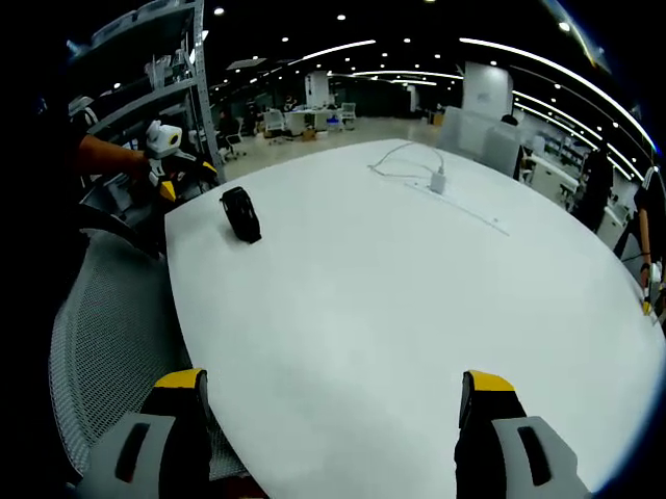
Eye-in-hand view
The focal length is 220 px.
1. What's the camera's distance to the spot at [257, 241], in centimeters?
36.6 centimeters.
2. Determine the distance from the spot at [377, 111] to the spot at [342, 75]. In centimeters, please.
132.3 centimeters.
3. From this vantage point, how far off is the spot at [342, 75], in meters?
3.824 meters.
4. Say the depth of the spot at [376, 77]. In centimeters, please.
398.5 centimeters.
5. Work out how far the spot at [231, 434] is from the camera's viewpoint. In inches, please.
5.8 inches.
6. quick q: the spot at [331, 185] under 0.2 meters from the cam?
No.
